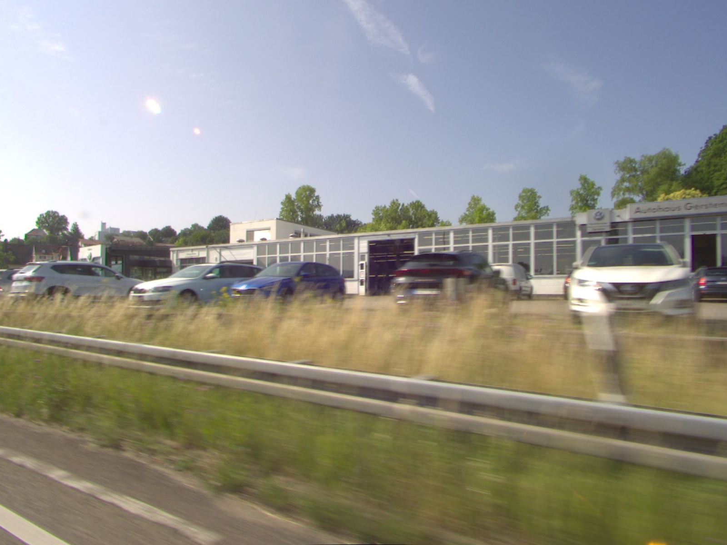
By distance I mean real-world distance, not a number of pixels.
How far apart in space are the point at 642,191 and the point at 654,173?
309cm

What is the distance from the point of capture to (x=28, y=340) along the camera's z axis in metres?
6.97

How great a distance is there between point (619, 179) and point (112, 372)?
84288 mm

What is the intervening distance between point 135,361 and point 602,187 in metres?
74.6

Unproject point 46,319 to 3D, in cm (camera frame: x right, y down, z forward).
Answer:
(-541, 77, 755)

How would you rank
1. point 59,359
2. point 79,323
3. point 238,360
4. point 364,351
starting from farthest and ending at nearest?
1. point 79,323
2. point 59,359
3. point 238,360
4. point 364,351

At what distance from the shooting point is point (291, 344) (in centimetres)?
491

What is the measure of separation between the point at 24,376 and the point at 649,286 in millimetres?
8613

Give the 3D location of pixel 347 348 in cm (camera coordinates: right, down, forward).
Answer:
(-19, 90, 543)

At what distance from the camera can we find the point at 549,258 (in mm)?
48222

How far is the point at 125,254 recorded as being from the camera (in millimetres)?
42806

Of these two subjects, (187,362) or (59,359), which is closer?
(187,362)

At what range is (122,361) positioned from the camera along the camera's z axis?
5.23 m

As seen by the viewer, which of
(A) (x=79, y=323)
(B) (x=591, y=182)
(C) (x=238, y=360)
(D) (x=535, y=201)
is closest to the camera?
(C) (x=238, y=360)

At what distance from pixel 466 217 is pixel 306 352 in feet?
253

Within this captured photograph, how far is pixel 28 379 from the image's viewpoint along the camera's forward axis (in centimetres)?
578

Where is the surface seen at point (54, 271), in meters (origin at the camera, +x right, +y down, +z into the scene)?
(-9.89, -0.02, 14.20)

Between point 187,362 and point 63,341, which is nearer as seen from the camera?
point 187,362

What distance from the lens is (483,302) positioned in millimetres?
5308

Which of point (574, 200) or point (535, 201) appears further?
point (535, 201)

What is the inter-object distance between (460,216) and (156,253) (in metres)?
52.0

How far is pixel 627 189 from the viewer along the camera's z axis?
237 feet

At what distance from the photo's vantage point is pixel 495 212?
69376 millimetres
